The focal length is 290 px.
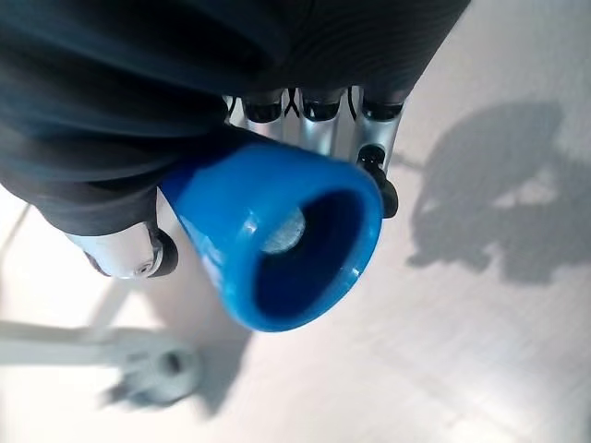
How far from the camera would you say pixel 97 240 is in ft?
0.29

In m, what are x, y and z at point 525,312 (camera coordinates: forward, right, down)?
(0.322, 0.269, 0.085)

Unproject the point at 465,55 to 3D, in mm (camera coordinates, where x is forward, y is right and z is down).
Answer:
(435, 275, -267)

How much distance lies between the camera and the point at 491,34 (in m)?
0.42

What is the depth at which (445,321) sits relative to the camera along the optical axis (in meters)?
0.36

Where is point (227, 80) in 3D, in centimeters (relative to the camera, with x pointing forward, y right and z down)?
(6.2, -1.1, -3.3)

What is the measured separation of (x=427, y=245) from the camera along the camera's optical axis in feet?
1.30

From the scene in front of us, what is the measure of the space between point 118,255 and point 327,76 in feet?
0.28

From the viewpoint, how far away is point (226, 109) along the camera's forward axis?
7.5cm

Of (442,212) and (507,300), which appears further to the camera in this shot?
(442,212)

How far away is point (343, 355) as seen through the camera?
41.0 cm

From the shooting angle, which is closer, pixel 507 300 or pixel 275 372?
pixel 507 300

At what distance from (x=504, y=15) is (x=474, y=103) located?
142mm

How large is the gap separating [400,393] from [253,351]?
9.25 inches

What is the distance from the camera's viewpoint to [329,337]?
429 mm

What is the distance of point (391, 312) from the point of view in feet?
1.29

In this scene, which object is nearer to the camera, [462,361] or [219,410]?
[462,361]

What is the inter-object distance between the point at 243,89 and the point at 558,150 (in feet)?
1.45

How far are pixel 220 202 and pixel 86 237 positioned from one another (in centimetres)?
4.1

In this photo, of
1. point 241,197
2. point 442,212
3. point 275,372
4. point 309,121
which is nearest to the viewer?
point 241,197

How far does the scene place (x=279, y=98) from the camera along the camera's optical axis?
135 mm

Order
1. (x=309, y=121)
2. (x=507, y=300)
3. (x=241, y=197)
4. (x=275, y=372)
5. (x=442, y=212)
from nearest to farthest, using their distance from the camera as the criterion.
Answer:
(x=241, y=197) < (x=309, y=121) < (x=507, y=300) < (x=442, y=212) < (x=275, y=372)

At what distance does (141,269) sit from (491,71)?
1.711 ft
